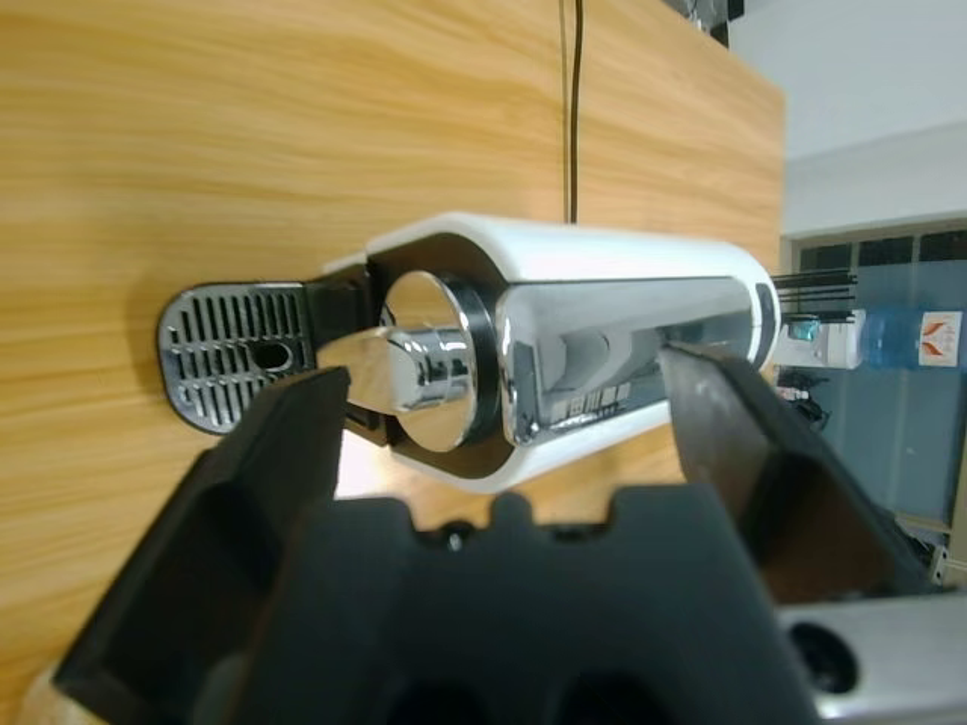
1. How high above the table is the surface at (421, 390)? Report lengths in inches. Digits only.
7.3
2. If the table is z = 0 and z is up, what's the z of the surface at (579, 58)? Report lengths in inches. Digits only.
0.0
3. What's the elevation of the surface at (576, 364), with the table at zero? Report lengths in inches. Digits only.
8.3
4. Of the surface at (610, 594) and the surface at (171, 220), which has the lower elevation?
surface at (171, 220)
